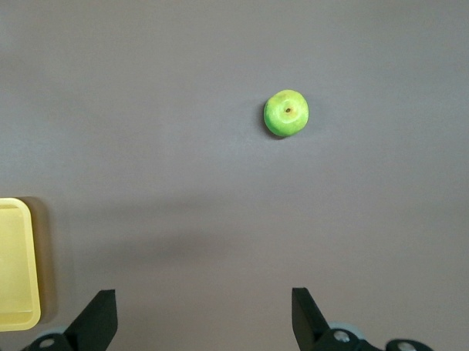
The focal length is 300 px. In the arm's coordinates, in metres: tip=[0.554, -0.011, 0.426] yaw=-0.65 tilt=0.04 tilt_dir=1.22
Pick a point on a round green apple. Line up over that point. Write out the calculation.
Round green apple: at (286, 111)
Spot straight below the gripper: (219, 199)
Gap right in the picture ≈ 0.121 m
Gap up in the picture ≈ 0.160 m
Picture right, in the arm's axes = (cos(yaw), sin(yaw)) = (cos(-0.65), sin(-0.65)) = (0.796, -0.605)
Picture up, in the arm's axes = (-sin(yaw), cos(yaw)) = (0.605, 0.796)
Move = gap right · picture right + gap up · picture up = 0.121 · (0.796, -0.605) + 0.160 · (0.605, 0.796) = (0.193, 0.054) m
New position = tip + move = (0.554, -0.011) + (0.193, 0.054) = (0.747, 0.043) m
Distance to move = √(0.193² + 0.054²) = 0.200 m
Already lined up (within 0.02 m)? 0.200 ≥ 0.02, so no
